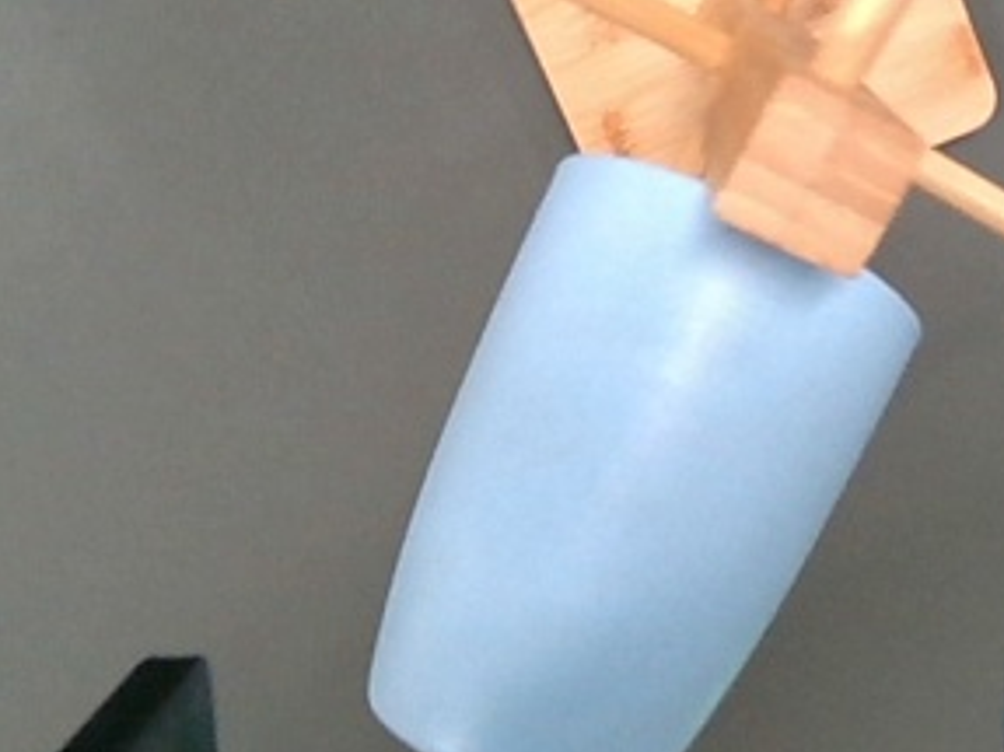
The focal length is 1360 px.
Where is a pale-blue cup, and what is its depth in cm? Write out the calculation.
Pixel: (676, 393)
Edge pixels: (452, 415), (790, 584)
Span in pixels = sqrt((790 - 452)^2 + (584 - 415)^2) = 378 px
Real span: about 6.8 cm
Depth = focal length * real span / span in pixels = 1360 * 6.8 / 378 = 24.5 cm
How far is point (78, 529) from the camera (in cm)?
58.7
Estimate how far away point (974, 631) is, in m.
0.600
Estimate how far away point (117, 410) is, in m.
0.575
